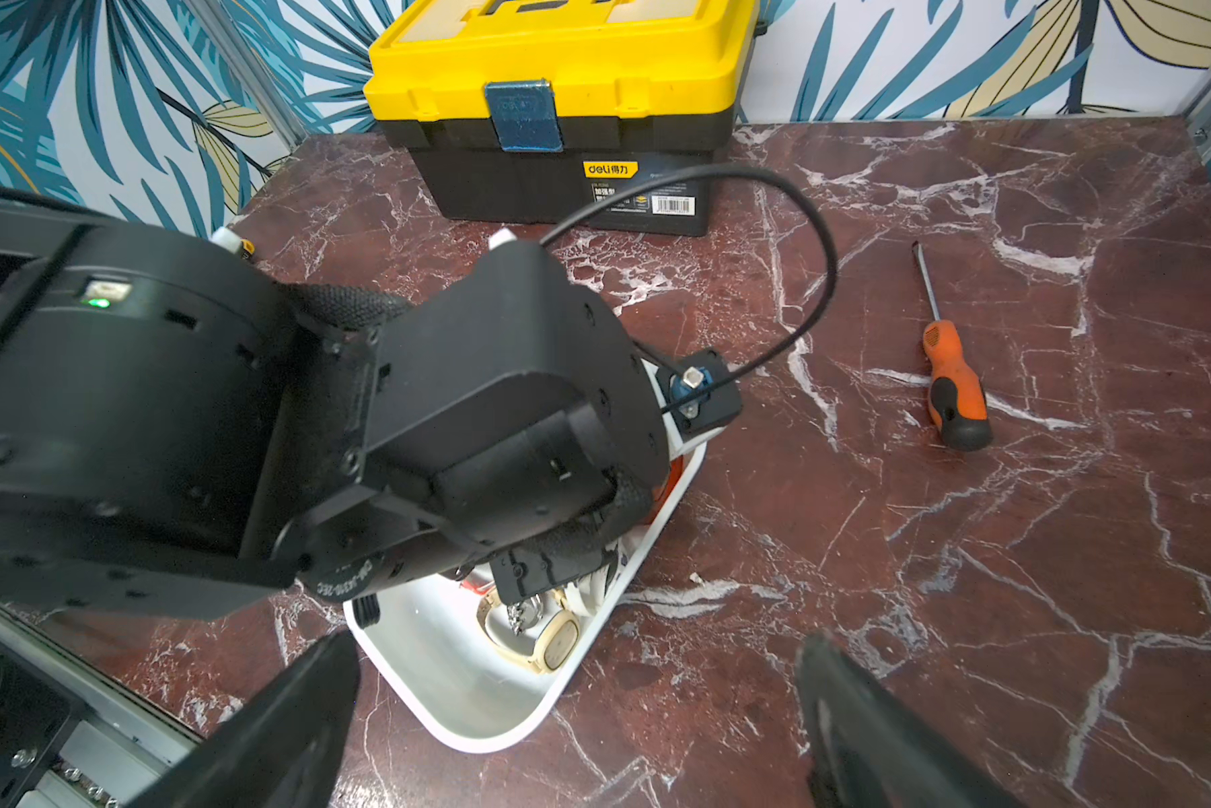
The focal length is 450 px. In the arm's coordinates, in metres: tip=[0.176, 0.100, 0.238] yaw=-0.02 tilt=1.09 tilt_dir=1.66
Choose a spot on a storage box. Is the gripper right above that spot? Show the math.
Storage box: pixel (541, 102)
Going straight down, the gripper lands at: (641, 713)
Gap right in the picture ≈ -0.042 m
Gap up in the picture ≈ 0.406 m
Picture right, in the arm's axes = (cos(yaw), sin(yaw)) = (cos(-0.02), sin(-0.02)) = (1.000, -0.020)
Picture up, in the arm's axes = (-sin(yaw), cos(yaw)) = (0.020, 1.000)
Move = gap right × picture right + gap up × picture up = -0.042 × (1.000, -0.020) + 0.406 × (0.020, 1.000) = (-0.034, 0.407) m
Goal = tip + move = (0.176, 0.100) + (-0.034, 0.407) = (0.142, 0.507) m
Length of the move = √((-0.034)² + 0.407²) = 0.408 m
Lined up (within 0.02 m)? 0.408 ≥ 0.02, so no
